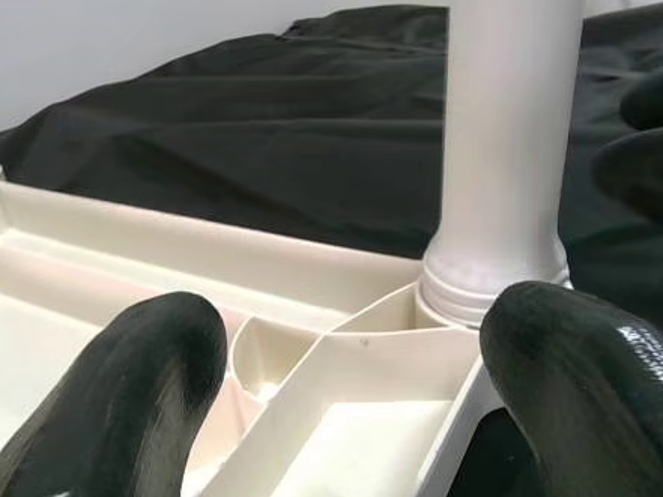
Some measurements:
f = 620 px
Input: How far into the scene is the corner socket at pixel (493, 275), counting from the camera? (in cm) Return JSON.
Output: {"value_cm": 20.9}
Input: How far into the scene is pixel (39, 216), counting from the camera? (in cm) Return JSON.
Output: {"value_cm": 34.0}
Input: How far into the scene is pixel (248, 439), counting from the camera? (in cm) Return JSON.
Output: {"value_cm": 17.5}
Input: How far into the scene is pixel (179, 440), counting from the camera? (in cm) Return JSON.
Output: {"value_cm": 7.8}
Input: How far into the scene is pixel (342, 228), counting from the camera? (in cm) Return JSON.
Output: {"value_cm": 33.8}
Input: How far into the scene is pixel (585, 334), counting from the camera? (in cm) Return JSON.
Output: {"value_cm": 7.5}
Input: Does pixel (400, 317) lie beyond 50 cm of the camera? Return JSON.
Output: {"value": false}
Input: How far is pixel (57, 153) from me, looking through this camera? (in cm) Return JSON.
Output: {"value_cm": 43.6}
